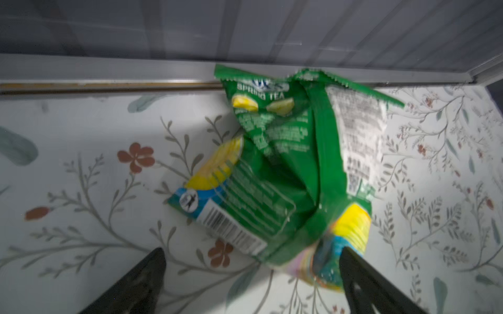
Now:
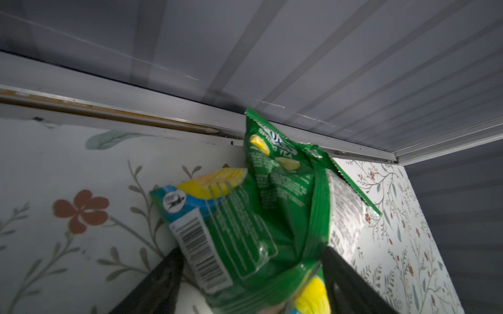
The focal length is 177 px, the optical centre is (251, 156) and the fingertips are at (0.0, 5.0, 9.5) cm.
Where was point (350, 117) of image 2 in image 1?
[388, 35]
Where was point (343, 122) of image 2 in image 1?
[382, 44]
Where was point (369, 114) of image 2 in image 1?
[415, 24]
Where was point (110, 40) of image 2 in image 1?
[125, 19]
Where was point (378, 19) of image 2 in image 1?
out of view
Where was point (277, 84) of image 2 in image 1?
[283, 21]
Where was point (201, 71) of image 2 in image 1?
[206, 28]
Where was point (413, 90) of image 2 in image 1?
out of view
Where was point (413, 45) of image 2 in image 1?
out of view
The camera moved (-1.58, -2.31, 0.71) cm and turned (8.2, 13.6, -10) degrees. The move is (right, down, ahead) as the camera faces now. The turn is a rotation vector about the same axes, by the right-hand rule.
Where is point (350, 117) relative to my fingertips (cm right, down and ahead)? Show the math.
Same point in image 1: (388, 35)
Lens distortion: small, but non-square pixels can throw off triangulation
Estimated depth ~ 24.3 cm
Right of the camera ~ 13.6 cm
Down from the camera ~ -5.1 cm
From the fingertips = (right, down, depth) - fingertips = (13.6, -5.1, 24.3) - (0.0, 5.0, 9.5) = (13.6, -10.1, 14.8) cm
Between the fingers? no
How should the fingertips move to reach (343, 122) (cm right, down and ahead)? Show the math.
Same point in image 1: (382, 44)
Lens distortion: small, but non-square pixels can throw off triangulation
Estimated depth ~ 25.6 cm
Right of the camera ~ 13.4 cm
Down from the camera ~ -4.6 cm
From the fingertips = (right, down, depth) - fingertips = (13.4, -4.6, 25.6) - (0.0, 5.0, 9.5) = (13.4, -9.6, 16.1) cm
Between the fingers? no
